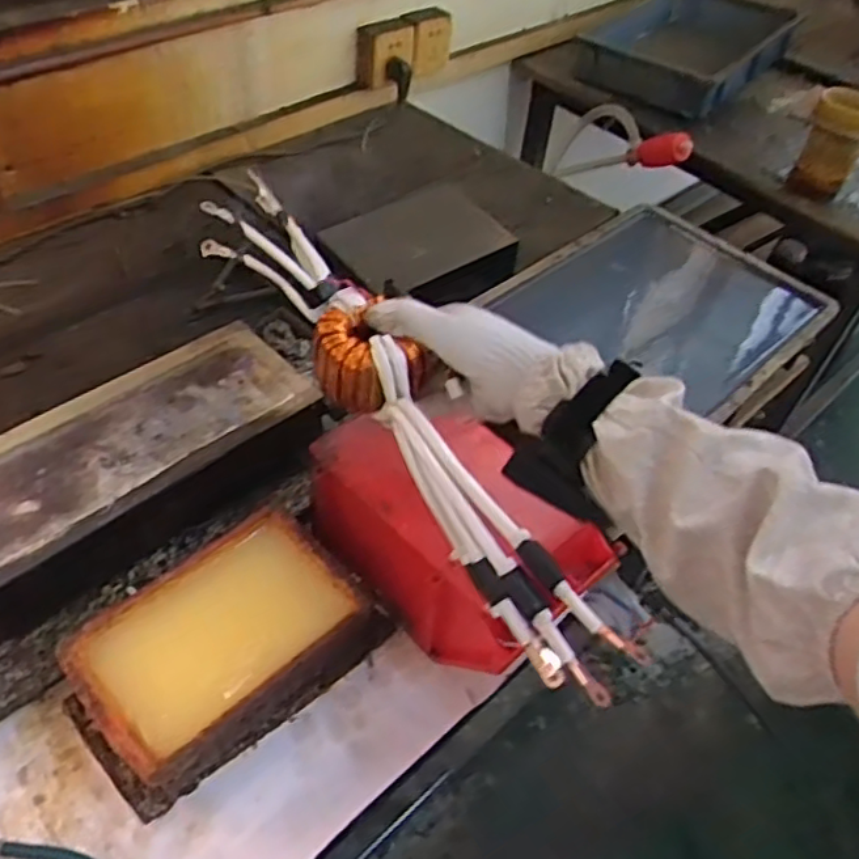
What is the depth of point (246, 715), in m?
0.566
